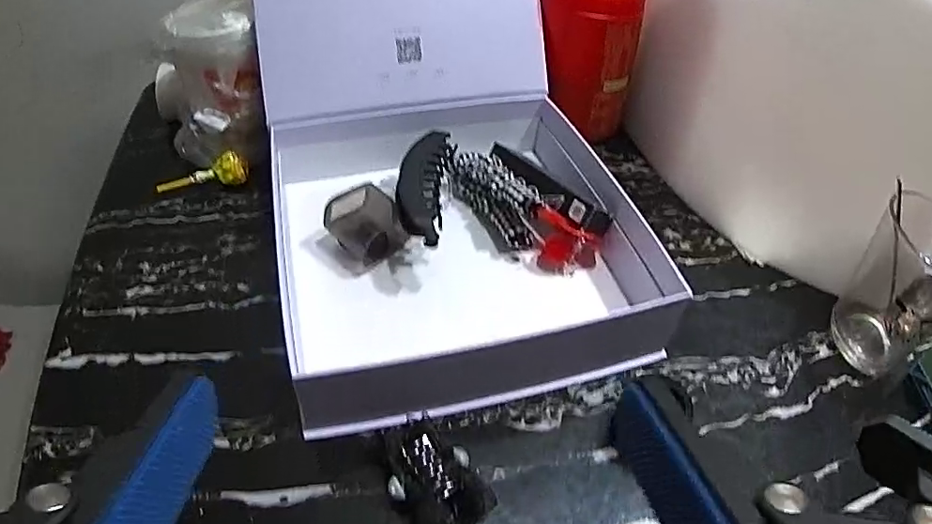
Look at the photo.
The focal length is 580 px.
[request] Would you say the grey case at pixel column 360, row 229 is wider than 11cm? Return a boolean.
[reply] False
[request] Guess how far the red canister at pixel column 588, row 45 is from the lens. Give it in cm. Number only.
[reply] 43.5
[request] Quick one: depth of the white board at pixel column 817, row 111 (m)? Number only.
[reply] 0.314
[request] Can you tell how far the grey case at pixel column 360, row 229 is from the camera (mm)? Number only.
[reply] 372
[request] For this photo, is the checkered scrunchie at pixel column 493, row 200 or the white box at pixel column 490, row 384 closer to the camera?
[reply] white box
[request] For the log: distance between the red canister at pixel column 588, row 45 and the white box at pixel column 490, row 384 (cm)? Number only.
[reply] 28.2
